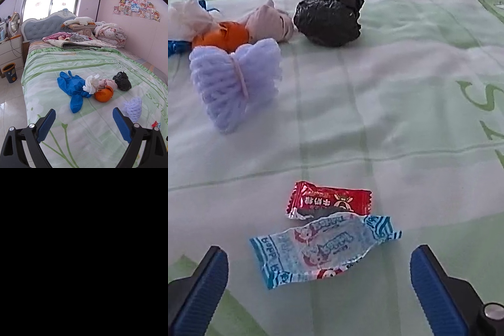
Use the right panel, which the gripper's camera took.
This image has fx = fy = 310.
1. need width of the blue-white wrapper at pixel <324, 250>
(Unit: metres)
roughly 0.033 metres
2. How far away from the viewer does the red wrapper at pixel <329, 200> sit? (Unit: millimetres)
roughly 177 millimetres
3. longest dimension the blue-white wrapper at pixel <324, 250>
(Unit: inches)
roughly 3.2 inches
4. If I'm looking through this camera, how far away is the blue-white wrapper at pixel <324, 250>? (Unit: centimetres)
roughly 17.3 centimetres
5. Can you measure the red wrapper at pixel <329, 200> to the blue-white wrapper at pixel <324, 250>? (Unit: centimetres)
roughly 2.9 centimetres
